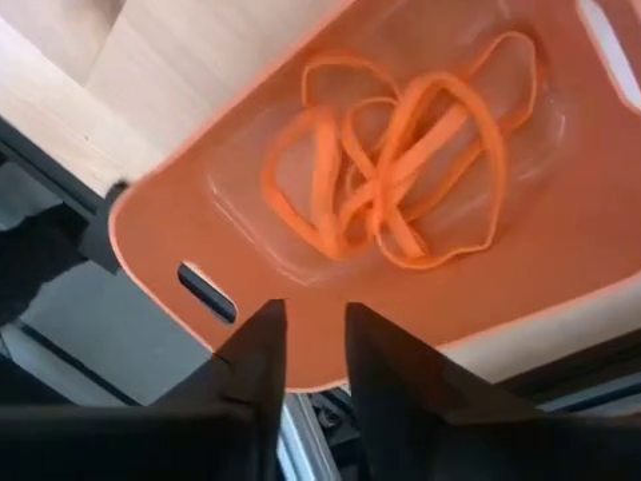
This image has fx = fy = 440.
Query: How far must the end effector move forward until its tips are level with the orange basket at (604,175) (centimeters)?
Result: 3.1 cm
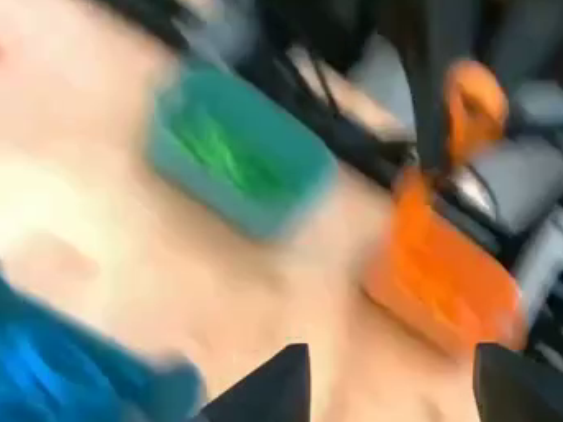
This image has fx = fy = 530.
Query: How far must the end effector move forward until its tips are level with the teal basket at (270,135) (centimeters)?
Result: 40.9 cm
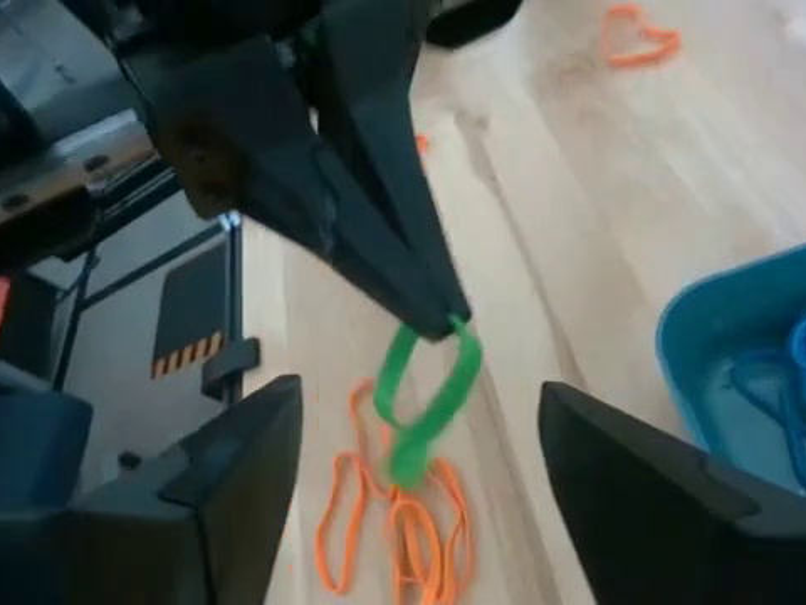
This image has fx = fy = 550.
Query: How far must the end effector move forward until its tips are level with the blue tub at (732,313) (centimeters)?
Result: 11.9 cm
